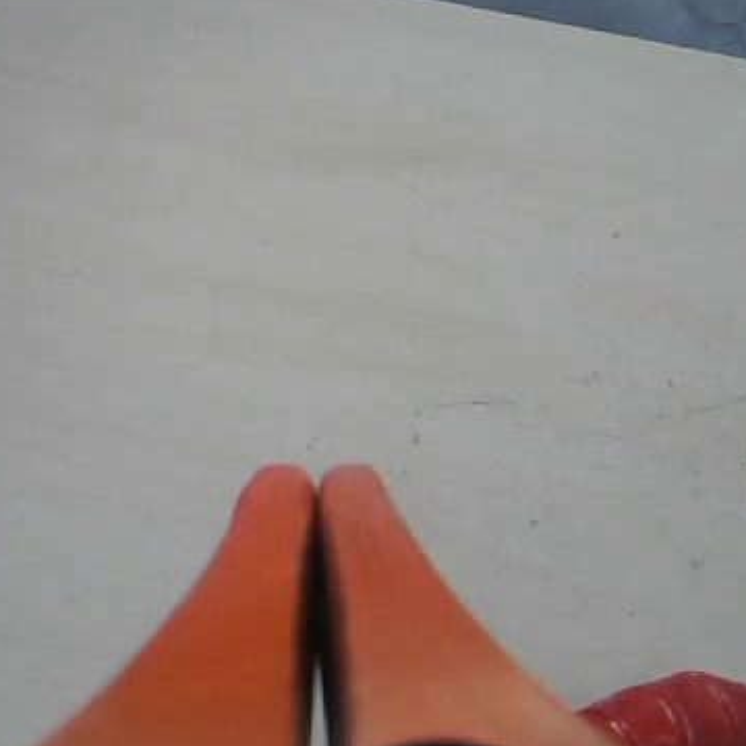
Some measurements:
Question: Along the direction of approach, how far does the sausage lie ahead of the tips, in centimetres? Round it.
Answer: Measured along the approach axis, the fingertips are short of the sausage by 10 cm.

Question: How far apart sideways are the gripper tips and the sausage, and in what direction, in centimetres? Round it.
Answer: Seen from the wrist camera, the sausage is offset from the fingertips by 10 cm to the right.

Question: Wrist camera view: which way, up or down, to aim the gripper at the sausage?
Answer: To face the sausage head-on, the arm should shift in its camera frame down.

